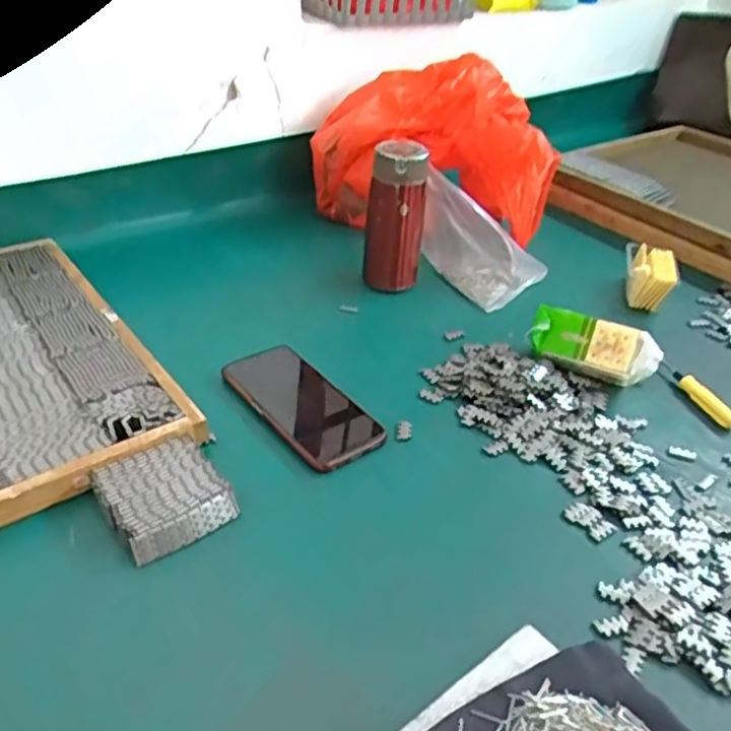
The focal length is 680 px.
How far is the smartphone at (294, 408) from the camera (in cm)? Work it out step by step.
Edge pixels: (253, 354), (358, 458)
Physical span across the view ≈ 13.3 cm
Span in pixels = √((358 - 253)² + (458 - 354)²) = 148 px
Depth = focal length × physical span / span in pixels = 680 × 13.3 / 148 = 61.1 cm
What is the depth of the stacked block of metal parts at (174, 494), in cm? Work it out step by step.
Edge pixels: (109, 523), (216, 469)
Physical span across the view ≈ 8.9 cm
Span in pixels = √((216 - 109)² + (523 - 469)²) = 120 px
Depth = focal length × physical span / span in pixels = 680 × 8.9 / 120 = 50.4 cm
